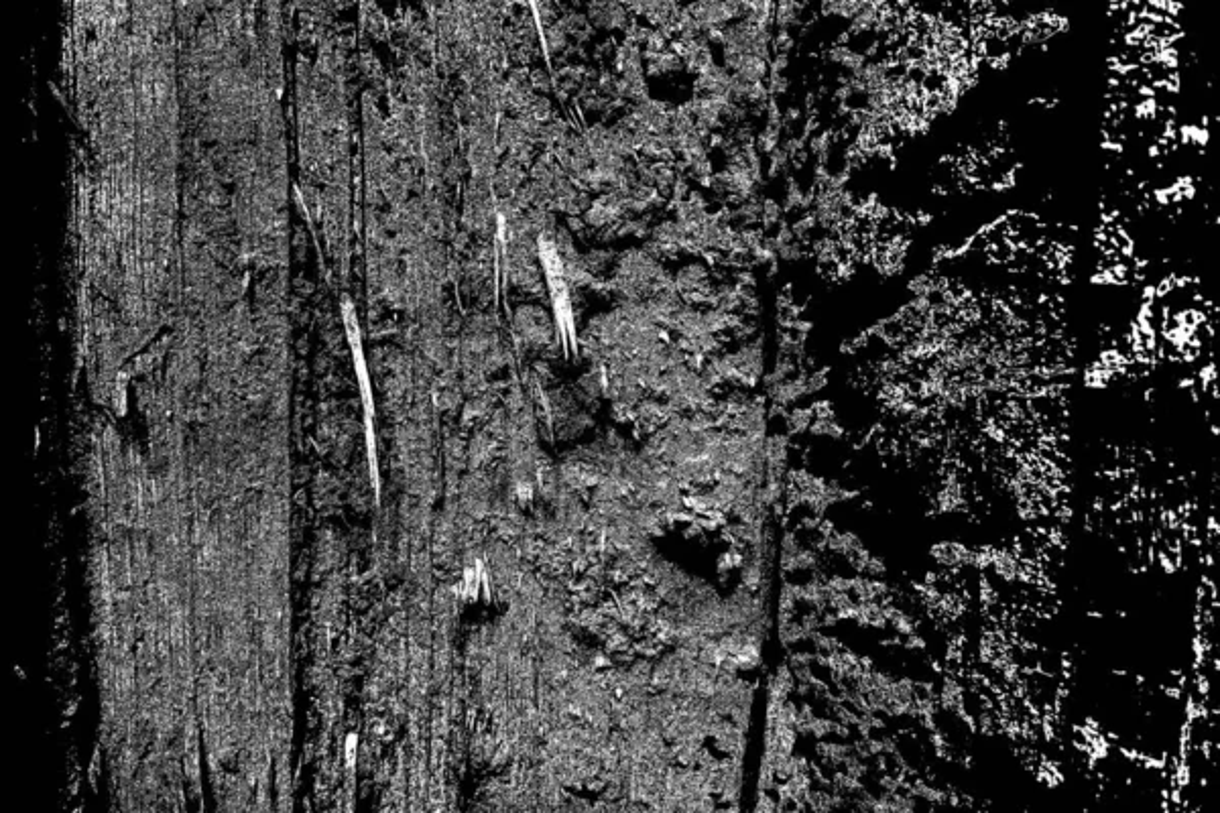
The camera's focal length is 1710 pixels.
What is the longest dimension of the peeling wood splinter located at (x=362, y=391)? I need it in meters.
0.120 meters

How much is the width of the peeling wood splinter located at (x=362, y=391)? I need it in meters.
0.006 meters

